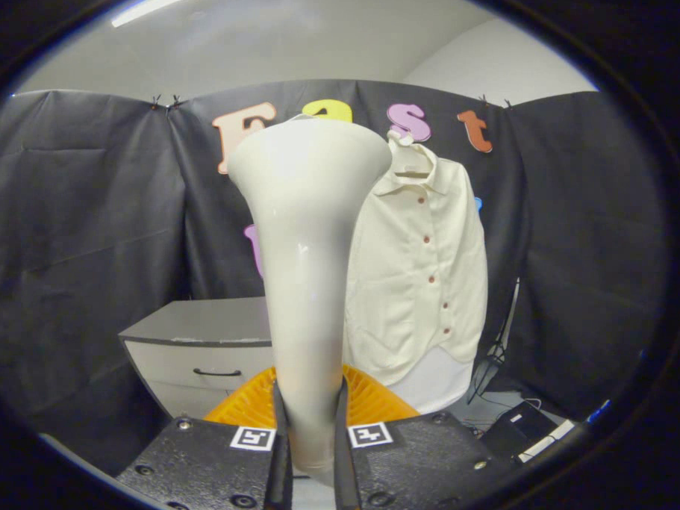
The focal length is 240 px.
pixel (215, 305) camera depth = 24.5 inches
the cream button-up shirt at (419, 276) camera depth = 20.6 inches
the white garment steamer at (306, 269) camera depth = 3.7 inches
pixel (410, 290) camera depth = 20.5 inches
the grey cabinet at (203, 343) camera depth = 15.8 inches
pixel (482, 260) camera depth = 21.8 inches
